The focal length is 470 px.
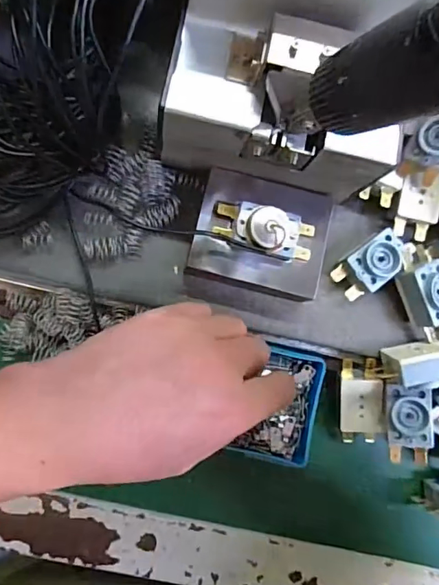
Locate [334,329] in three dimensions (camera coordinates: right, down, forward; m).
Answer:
(0.075, 0.024, 0.319)

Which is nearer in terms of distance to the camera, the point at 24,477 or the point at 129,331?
the point at 24,477

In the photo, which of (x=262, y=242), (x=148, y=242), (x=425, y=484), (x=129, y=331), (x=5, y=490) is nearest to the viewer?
(x=5, y=490)

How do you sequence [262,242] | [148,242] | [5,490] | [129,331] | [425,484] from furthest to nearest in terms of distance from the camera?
[425,484]
[148,242]
[262,242]
[129,331]
[5,490]

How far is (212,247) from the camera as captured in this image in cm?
28.6

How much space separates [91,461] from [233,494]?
159 millimetres

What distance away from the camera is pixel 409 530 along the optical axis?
1.140ft

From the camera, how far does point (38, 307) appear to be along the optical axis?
309 mm

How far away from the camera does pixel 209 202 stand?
28.6 centimetres

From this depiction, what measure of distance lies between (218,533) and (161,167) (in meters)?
0.24

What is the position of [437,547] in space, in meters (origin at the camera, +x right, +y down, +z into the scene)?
(0.148, 0.173, 0.348)

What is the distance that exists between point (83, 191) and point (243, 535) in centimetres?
25.0

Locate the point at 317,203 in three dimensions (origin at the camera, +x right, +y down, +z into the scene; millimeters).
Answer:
(61, -57, 298)

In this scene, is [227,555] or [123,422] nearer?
[123,422]

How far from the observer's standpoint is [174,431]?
0.709 feet

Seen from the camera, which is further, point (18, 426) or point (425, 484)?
point (425, 484)

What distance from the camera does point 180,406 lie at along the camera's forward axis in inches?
8.55

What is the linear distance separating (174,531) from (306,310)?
16.8cm

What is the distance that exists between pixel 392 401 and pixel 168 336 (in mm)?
165

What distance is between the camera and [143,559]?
0.32 metres

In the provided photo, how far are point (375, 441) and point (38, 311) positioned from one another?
247 millimetres

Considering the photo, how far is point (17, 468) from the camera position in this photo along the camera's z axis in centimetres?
19.8

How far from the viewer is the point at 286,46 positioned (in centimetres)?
21.6
